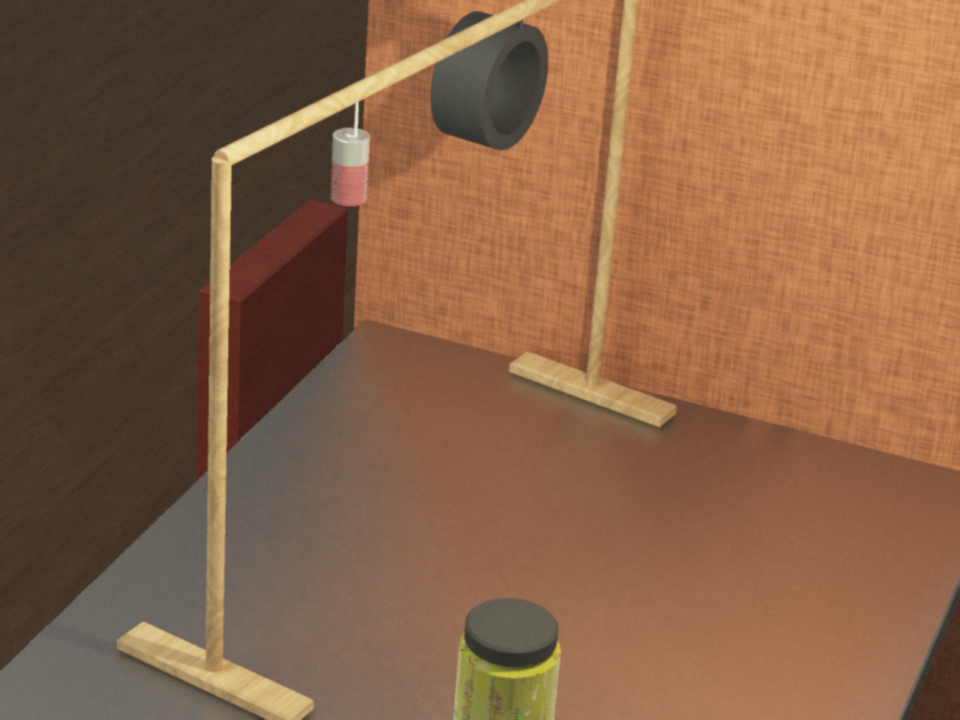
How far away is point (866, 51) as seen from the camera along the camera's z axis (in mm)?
1958

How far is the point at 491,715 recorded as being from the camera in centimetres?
156.9

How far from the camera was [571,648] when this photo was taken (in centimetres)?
181.6

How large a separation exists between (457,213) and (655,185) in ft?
0.652

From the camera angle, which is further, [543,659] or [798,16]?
[798,16]

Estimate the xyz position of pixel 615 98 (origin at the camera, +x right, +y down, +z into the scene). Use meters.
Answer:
(0.116, -0.224, 2.024)

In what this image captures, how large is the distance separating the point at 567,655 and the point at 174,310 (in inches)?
97.10

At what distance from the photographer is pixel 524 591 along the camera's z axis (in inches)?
73.99

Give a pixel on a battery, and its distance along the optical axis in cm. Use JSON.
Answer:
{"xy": [349, 167], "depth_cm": 168.1}

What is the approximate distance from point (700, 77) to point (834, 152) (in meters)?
0.131

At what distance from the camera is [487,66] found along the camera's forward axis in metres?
1.818

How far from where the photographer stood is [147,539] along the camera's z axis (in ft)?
6.263

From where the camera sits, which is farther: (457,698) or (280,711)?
(280,711)

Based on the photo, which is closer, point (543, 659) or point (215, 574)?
point (543, 659)

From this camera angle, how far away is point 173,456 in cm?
374.5

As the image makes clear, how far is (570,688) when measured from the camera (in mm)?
1770

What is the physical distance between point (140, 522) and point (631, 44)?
5.821 ft

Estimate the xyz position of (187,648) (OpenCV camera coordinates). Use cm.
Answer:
(-21.8, 21.5, 176.3)
